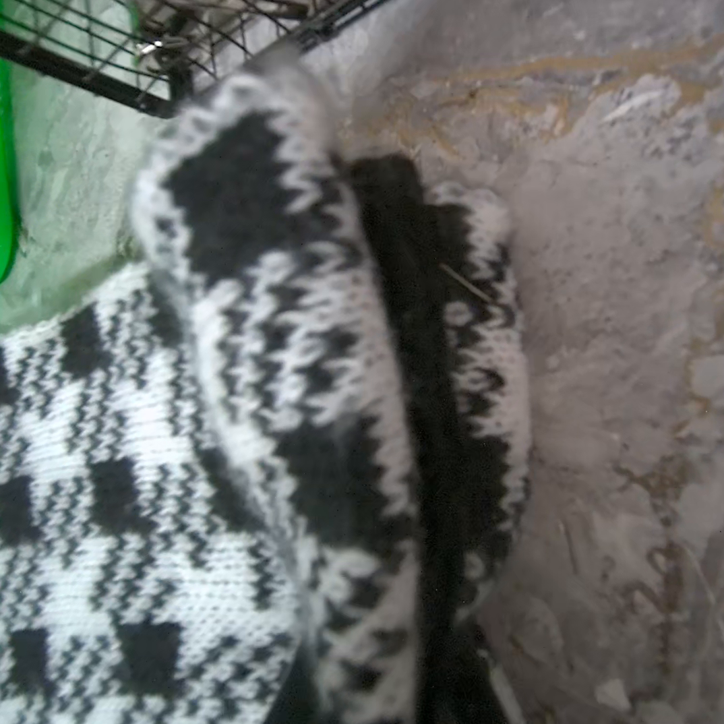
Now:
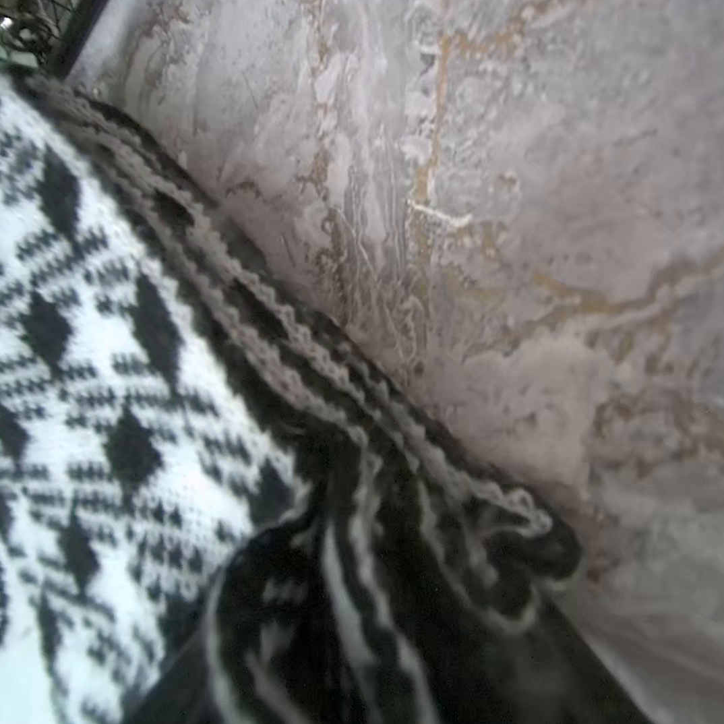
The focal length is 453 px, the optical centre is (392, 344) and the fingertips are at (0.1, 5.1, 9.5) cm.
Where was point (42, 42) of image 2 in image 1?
[183, 69]
